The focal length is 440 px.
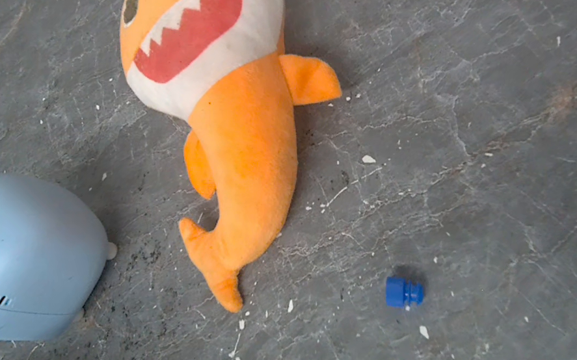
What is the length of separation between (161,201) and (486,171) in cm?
24.2

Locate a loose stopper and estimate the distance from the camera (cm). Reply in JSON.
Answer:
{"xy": [403, 292], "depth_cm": 24.1}

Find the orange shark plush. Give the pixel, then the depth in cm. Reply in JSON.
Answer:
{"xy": [222, 101], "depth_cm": 26.4}

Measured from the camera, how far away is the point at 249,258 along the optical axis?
286 millimetres

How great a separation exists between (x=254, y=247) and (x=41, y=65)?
347mm

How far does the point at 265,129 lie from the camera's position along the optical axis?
0.868ft

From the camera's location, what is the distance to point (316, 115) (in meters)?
0.313

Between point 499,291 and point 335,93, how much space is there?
0.494ft

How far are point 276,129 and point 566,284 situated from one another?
7.10 inches

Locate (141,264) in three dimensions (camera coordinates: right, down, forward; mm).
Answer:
(-109, 59, 349)

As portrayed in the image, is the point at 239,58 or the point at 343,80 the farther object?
the point at 343,80

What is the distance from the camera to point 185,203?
34.6 cm

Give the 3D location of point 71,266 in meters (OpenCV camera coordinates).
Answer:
(-0.143, 0.054, 0.314)

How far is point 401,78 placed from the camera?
0.953 feet

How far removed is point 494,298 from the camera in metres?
0.229

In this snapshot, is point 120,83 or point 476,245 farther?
point 120,83

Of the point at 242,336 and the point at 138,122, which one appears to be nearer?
the point at 242,336

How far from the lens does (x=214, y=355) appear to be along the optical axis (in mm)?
299

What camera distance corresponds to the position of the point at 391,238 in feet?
0.869
